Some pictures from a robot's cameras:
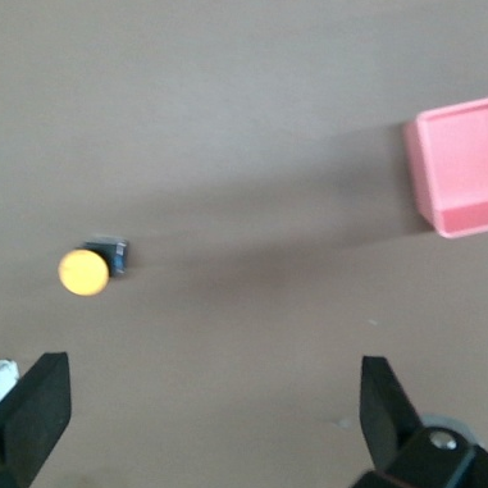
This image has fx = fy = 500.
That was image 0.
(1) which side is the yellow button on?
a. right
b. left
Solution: b.
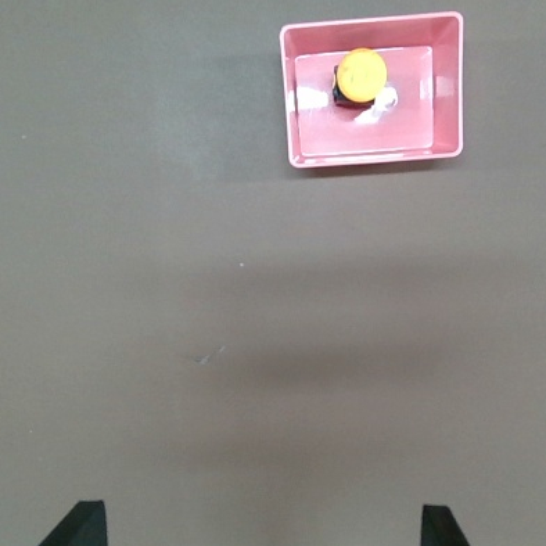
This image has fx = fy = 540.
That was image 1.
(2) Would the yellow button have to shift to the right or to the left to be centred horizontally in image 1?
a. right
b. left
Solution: b.
